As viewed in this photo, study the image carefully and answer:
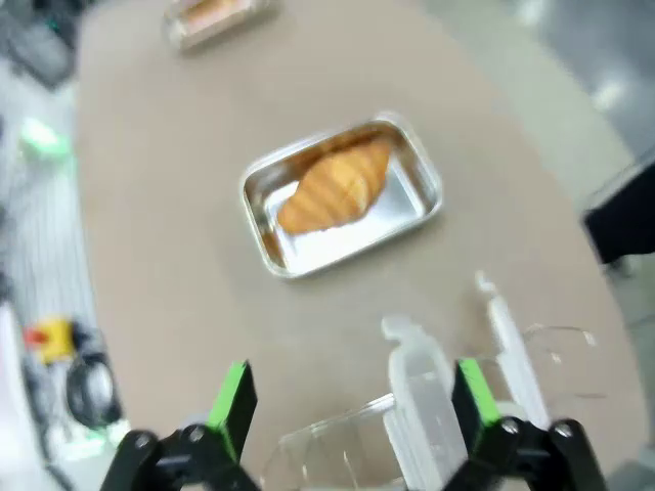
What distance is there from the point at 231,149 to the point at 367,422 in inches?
14.10

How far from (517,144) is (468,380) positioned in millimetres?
382

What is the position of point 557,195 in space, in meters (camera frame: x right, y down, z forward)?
(0.272, -0.069, 0.378)

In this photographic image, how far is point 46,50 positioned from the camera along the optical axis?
4.619ft

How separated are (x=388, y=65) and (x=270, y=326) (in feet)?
1.199

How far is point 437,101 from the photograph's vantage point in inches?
16.81

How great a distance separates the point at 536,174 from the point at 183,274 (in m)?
0.436

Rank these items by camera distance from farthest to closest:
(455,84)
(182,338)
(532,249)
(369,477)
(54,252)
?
(54,252) → (455,84) → (182,338) → (532,249) → (369,477)

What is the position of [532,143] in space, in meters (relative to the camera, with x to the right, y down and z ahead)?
(0.254, -0.137, 0.397)

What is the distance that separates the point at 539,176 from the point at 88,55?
826 mm

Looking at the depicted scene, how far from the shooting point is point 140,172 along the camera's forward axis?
0.462 meters

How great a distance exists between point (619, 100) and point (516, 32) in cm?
62.5

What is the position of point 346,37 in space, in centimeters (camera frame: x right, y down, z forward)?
(2.7, -31.4, 47.4)

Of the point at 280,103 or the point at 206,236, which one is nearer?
the point at 206,236

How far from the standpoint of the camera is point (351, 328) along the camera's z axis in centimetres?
37.4

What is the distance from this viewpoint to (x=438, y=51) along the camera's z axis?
0.448 metres

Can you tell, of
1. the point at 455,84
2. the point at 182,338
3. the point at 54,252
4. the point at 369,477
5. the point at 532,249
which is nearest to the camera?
the point at 369,477

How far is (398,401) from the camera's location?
210 millimetres

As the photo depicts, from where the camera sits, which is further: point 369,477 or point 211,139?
point 211,139

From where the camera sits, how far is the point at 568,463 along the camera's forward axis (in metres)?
0.070

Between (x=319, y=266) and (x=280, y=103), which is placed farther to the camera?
(x=280, y=103)

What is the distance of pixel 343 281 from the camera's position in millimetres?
387

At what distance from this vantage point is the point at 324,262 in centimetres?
34.2
